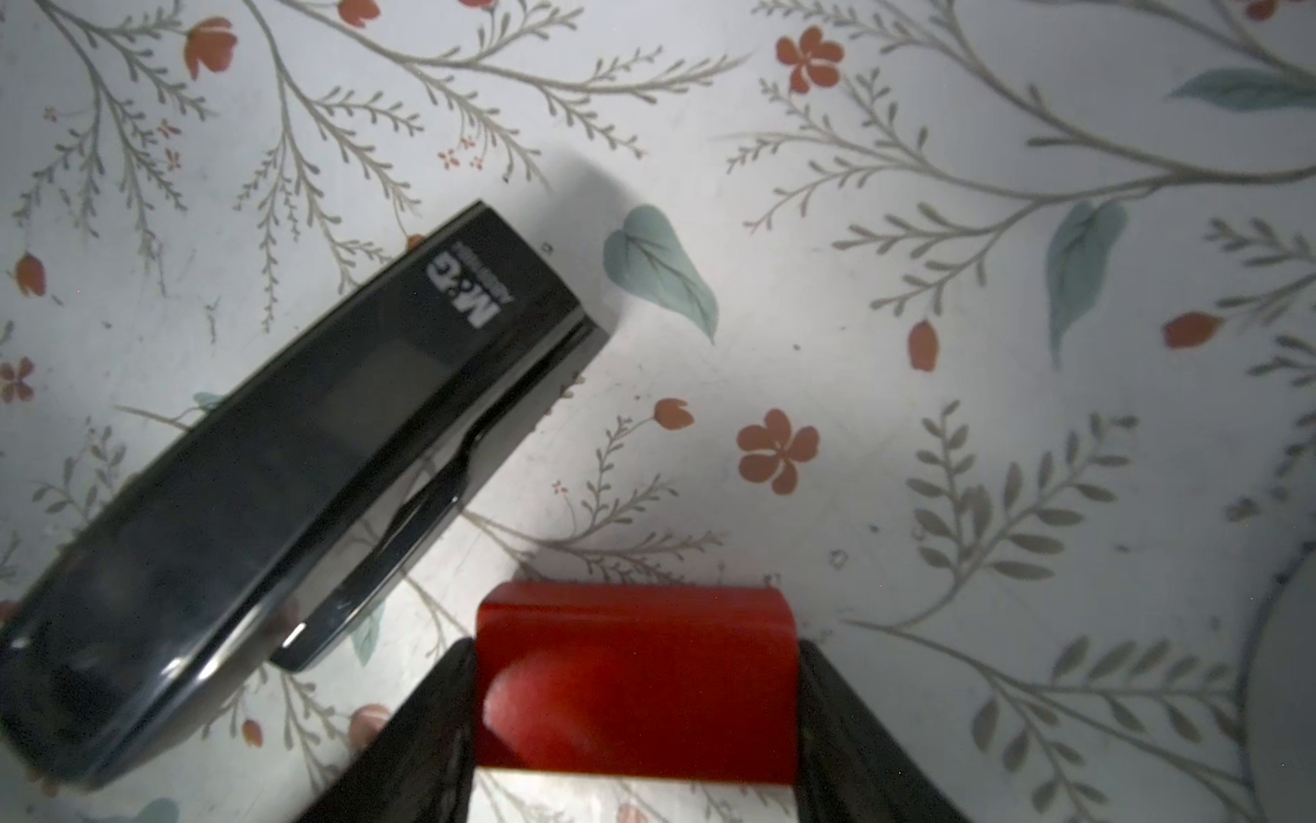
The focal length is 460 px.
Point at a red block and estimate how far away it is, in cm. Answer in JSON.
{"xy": [637, 681], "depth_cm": 8.4}
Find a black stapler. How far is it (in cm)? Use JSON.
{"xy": [216, 573], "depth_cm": 6.4}
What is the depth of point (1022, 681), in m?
0.092
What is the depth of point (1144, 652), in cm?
9.0
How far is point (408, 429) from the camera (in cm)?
6.8
